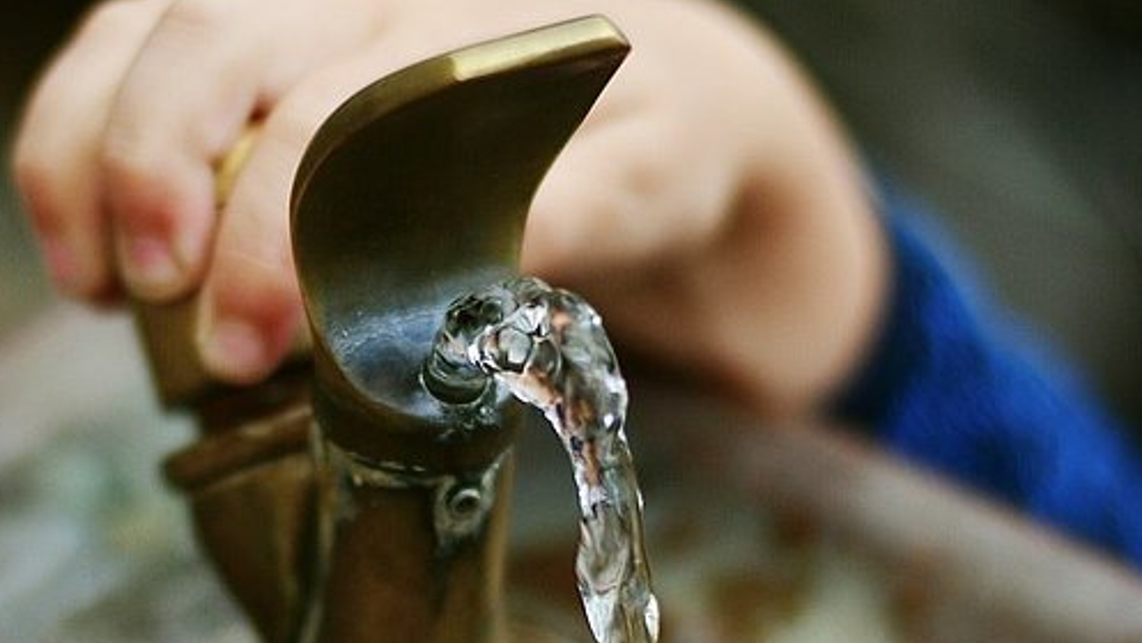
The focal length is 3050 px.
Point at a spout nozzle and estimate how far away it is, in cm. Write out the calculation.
Location: (433, 233)
Opposite edges: (350, 448), (502, 40)
Span in the image = sqrt((502 - 350)^2 + (448 - 40)^2) = 435 px
True span ≈ 4.6 cm
Depth = focal length * true span / span in the image = 3050 * 4.6 / 435 = 32.3 cm
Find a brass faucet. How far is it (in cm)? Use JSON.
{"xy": [389, 492], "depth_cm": 33.5}
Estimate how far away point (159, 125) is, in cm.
36.5
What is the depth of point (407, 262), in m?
0.326
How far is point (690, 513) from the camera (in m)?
0.433
